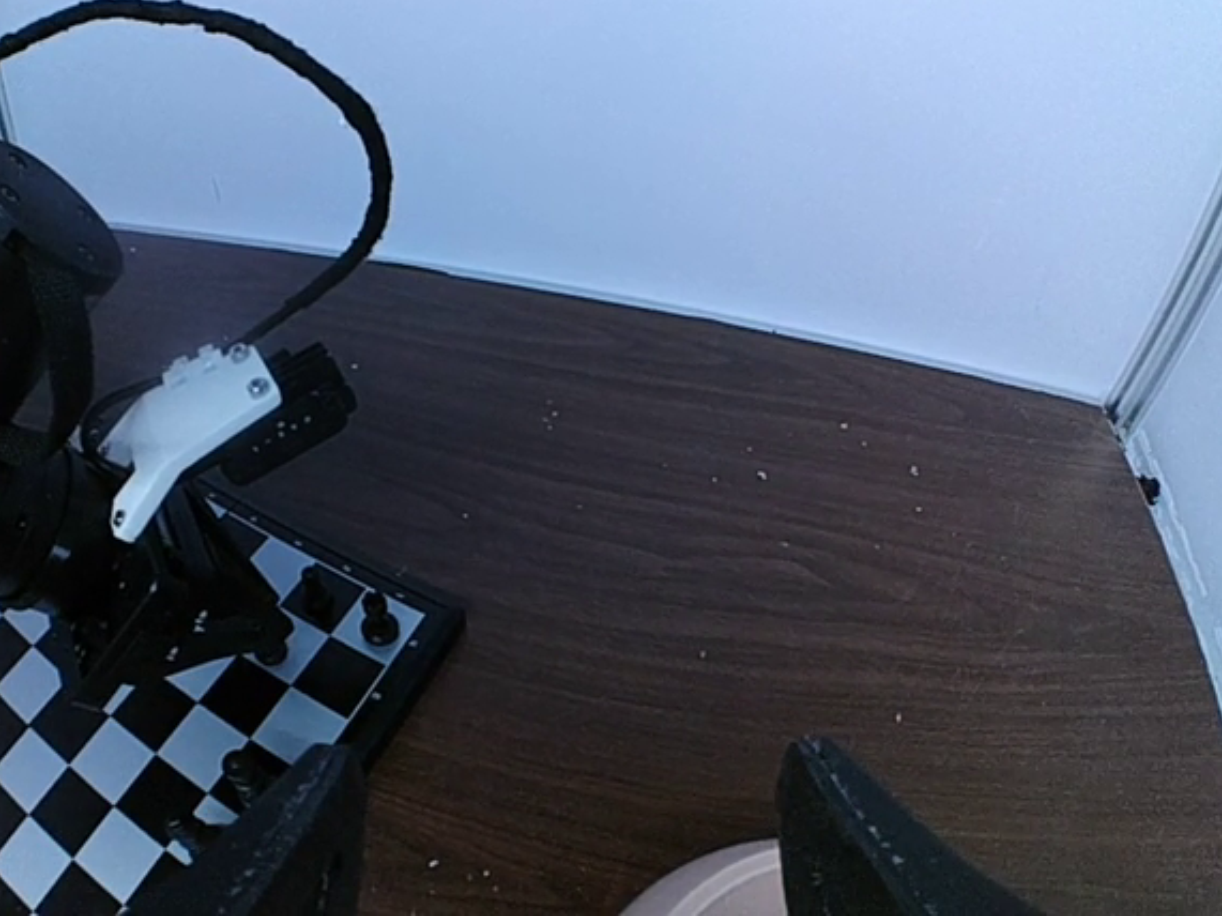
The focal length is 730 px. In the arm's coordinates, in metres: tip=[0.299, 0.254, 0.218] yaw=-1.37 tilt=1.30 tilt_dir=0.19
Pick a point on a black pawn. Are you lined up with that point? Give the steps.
Black pawn: at (382, 626)
Going straight down, the gripper lands: below the picture
Offset right in the picture ≈ -0.078 m
Offset up in the picture ≈ 0.140 m
Picture right, in the arm's axes = (cos(yaw), sin(yaw)) = (cos(-1.37), sin(-1.37)) = (0.199, -0.980)
Picture up, in the arm's axes = (-sin(yaw), cos(yaw)) = (0.980, 0.199)
Move = offset right × picture right + offset up × picture up = -0.078 × (0.199, -0.980) + 0.140 × (0.980, 0.199) = (0.122, 0.104) m
Target = tip + move = (0.299, 0.254) + (0.122, 0.104) = (0.421, 0.358) m
Distance to move = √(0.122² + 0.104²) = 0.160 m
Lined up (within 0.02 m)? 0.160 ≥ 0.02, so no
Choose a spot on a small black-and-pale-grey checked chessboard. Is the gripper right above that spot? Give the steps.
Small black-and-pale-grey checked chessboard: at (16, 799)
Going straight down, the gripper lands: below the picture
Offset right in the picture ≈ -0.234 m
Offset up in the picture ≈ 0.022 m
Picture right, in the arm's axes = (cos(yaw), sin(yaw)) = (cos(-1.37), sin(-1.37)) = (0.199, -0.980)
Picture up, in the arm's axes = (-sin(yaw), cos(yaw)) = (0.980, 0.199)
Move = offset right × picture right + offset up × picture up = -0.234 × (0.199, -0.980) + 0.022 × (0.980, 0.199) = (-0.025, 0.234) m
Target = tip + move = (0.299, 0.254) + (-0.025, 0.234) = (0.274, 0.488) m
Distance to move = √((-0.025)² + 0.234²) = 0.235 m
Lined up (within 0.02 m)? 0.235 ≥ 0.02, so no
